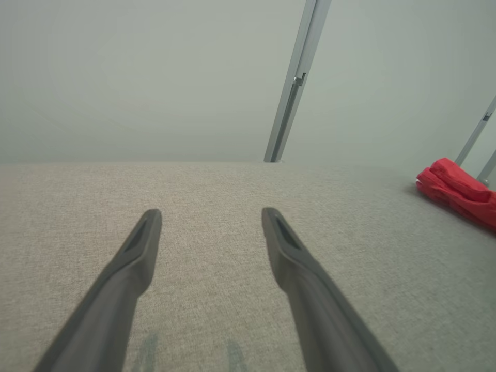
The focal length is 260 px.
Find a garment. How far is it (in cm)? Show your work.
Location: (474, 201)
Edge pixels: (467, 219), (485, 185)
Size in the image = √((485 − 467)² + (219 − 185)²) = 38 px
Actual size ≈ 5.2 cm
Distance from the camera = focal length × actual size ÷ size in the image = 260 × 5.2 ÷ 38 = 35.6 cm
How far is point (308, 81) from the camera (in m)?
0.72
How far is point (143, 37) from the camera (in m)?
0.53
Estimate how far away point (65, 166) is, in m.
0.32
